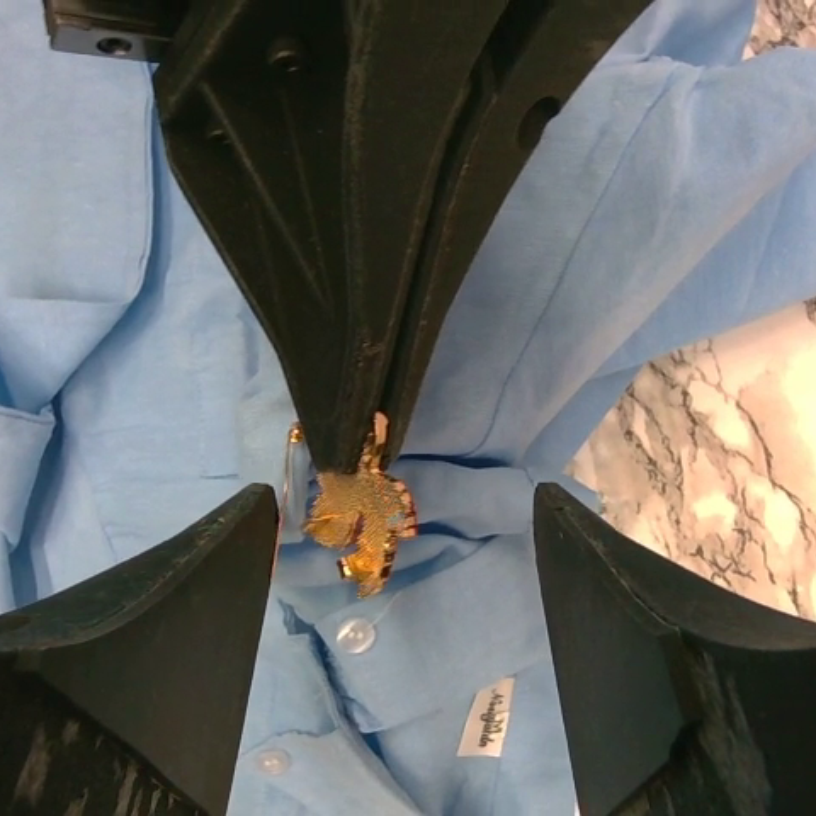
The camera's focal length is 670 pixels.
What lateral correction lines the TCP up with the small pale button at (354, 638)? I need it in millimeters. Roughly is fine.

16 left

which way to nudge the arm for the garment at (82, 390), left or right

left

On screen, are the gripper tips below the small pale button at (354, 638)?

no

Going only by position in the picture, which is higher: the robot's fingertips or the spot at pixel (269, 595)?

the robot's fingertips

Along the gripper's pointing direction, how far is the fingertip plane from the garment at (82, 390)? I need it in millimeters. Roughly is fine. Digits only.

112

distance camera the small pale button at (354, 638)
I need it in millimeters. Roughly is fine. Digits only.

197

